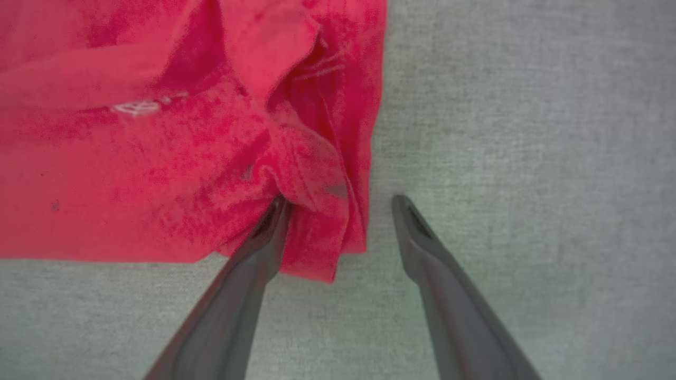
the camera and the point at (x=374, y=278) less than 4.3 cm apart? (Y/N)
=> N
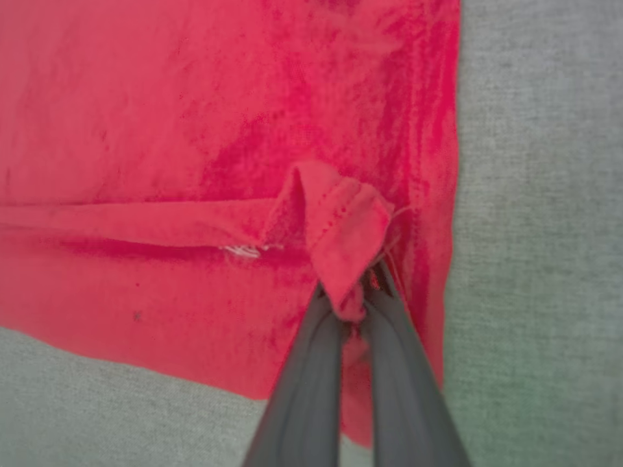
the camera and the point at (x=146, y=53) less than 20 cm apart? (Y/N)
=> Y
